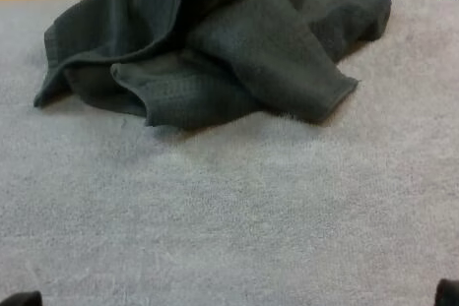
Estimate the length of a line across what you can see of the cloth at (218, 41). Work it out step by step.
Real size ≈ 29.2 cm
Edge pixels: (45, 41), (357, 41)
Size in pixels = 357 - 45 = 312 px
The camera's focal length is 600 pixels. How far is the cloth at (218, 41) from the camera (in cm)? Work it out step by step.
Depth = focal length · real size / size in pixels = 600 · 29.2 / 312 = 56.2 cm
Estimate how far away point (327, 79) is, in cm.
49.2
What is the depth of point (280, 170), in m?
0.46
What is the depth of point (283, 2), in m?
0.52
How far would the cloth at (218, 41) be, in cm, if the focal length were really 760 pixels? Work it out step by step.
Depth = focal length · real size / size in pixels = 760 · 29.2 / 312 = 71.1 cm
